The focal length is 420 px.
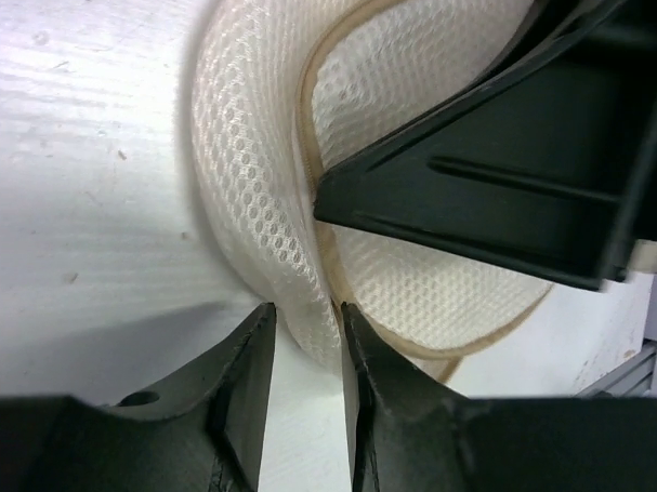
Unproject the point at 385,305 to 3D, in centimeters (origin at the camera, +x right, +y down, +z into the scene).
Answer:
(2.3, 2.3, 16.6)

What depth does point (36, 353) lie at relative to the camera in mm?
124

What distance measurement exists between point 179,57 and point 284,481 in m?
0.179

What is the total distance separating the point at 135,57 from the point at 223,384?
103mm

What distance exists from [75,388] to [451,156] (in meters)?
0.134

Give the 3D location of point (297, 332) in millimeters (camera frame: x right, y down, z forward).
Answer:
(-12, 33, 161)

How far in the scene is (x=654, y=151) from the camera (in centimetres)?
9.7

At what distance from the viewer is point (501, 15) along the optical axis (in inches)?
6.96

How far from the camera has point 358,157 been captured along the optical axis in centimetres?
12.1

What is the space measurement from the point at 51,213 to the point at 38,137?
21 millimetres

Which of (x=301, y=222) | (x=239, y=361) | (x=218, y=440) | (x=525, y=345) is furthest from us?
(x=525, y=345)

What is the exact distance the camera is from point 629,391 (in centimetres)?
50.6

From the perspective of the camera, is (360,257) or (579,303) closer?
(360,257)

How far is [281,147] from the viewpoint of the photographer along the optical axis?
0.459ft

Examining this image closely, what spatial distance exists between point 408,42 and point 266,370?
13.1 cm

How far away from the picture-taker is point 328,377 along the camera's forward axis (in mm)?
198

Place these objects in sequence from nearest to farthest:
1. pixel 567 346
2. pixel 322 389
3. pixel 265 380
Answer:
pixel 265 380
pixel 322 389
pixel 567 346

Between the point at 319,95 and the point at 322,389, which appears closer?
the point at 319,95

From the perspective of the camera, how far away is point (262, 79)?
5.36 inches

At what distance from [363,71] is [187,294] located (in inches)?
4.03

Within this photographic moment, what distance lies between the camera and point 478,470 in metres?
0.031

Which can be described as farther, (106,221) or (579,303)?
(579,303)

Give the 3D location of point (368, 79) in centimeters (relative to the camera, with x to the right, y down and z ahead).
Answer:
(1.5, -6.2, 15.5)
